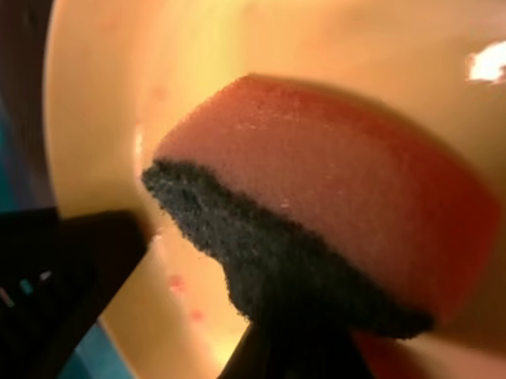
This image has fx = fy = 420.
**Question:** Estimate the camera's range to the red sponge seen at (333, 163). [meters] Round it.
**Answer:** 0.08m.

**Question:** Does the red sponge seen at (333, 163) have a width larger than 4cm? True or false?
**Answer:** False.

